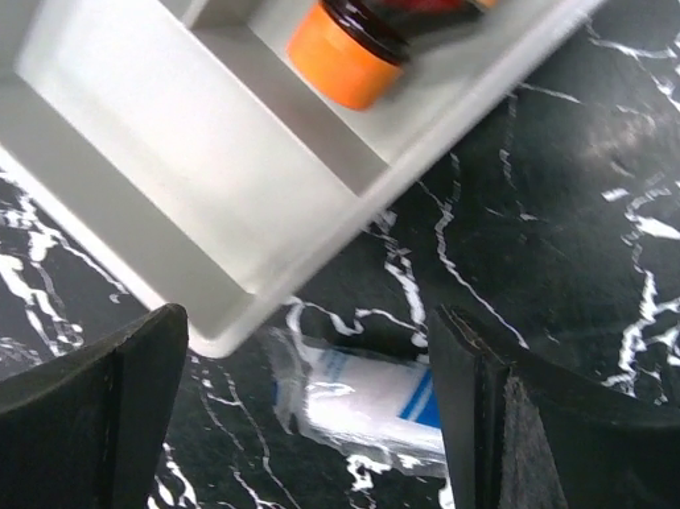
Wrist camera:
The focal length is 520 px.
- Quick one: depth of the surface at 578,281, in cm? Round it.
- Looks like 17 centimetres.
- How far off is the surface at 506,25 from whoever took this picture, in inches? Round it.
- 6 inches.
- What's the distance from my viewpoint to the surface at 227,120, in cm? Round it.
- It's 18 centimetres away.
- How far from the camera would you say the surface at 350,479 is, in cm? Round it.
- The depth is 24 centimetres.
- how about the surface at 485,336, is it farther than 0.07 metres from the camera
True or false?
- True.
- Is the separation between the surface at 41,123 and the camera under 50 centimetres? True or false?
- True.
